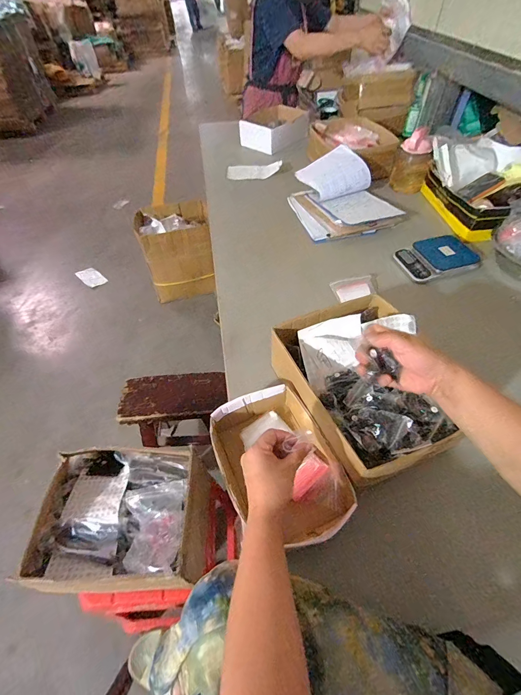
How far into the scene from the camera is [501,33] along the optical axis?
1.118 metres

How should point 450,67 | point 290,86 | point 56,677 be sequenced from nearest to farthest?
point 56,677
point 450,67
point 290,86

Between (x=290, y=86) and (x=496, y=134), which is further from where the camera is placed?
(x=290, y=86)

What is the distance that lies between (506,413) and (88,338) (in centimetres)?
215.4

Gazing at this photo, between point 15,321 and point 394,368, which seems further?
point 15,321

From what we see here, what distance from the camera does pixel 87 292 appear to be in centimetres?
250.8

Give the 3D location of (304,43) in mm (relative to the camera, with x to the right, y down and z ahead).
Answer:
(208, -1448, 1548)

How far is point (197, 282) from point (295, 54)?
1.270 metres

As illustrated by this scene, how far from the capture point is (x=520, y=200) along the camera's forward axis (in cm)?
90.7

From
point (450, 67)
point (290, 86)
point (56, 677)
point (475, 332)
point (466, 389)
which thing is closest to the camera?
point (466, 389)

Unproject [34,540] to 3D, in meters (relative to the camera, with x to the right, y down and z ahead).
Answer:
(-0.439, 0.375, 0.633)

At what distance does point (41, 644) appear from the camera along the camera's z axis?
1.082 meters

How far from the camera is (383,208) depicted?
44.95 inches

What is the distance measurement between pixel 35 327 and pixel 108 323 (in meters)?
0.525

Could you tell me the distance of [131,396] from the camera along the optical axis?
1073 mm

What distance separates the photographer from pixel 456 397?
16.60 inches

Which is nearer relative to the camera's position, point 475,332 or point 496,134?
point 475,332

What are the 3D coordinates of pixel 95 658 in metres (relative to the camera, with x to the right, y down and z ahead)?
(-0.540, 1.014, 1.062)

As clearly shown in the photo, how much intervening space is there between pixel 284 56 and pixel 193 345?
166.0cm

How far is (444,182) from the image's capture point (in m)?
1.091

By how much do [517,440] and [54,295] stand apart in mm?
2834

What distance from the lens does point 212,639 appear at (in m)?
0.340

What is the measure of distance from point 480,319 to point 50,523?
1.117 m
